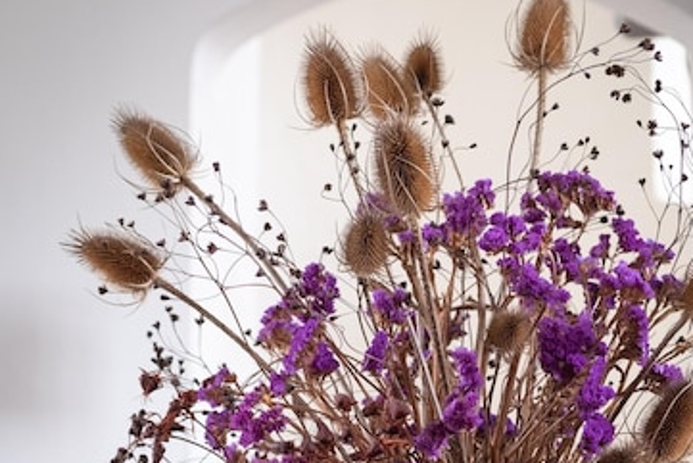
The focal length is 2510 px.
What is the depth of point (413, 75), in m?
1.991
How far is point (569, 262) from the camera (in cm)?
191.9
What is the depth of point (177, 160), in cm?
193.4
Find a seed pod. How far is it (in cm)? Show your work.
Pixel: (404, 168)
Edges: (390, 118), (415, 216)
Span in the image = sqrt((415 - 390)**2 + (216 - 118)**2) = 101 px
Physical span ~ 7.6 cm
Distance from the camera = focal length * physical span / span in the image = 2510 * 7.6 / 101 = 188.9 cm
